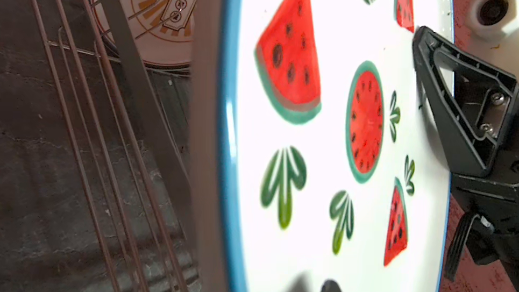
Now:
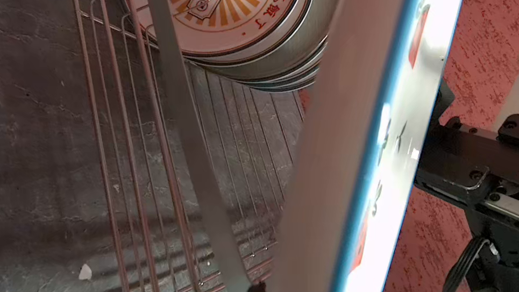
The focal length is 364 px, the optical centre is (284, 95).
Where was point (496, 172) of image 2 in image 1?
moved
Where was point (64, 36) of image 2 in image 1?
[37, 69]
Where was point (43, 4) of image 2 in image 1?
[11, 40]
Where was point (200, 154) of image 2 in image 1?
[175, 168]
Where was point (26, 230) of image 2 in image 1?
[14, 270]
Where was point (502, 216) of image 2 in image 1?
moved
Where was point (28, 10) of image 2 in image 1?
out of view
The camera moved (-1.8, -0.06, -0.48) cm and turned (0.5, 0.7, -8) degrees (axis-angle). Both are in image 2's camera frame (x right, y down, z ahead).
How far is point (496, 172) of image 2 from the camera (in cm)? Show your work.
Match in image 1: it moved, so can't triangulate
Estimated depth ≈ 22.8 cm
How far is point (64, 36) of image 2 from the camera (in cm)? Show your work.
Match in image 1: (37, 69)
Lens distortion: small
Corrected for the turn = (37, 69) rotated by (-0.5, -0.7, 8) degrees = (37, 37)
Shift in x = 37 - 64 = -27 px
Pixels from centre = 37 - 284 = -247 px
Depth = (focal length · move right - pixels from centre · move ahead) / shift = (364 · (-1.8) - (-247) · (-0.48)) / (-27) = (-655.2 - 118.56) / (-27) = -773.76 / (-27) = 28.7 cm
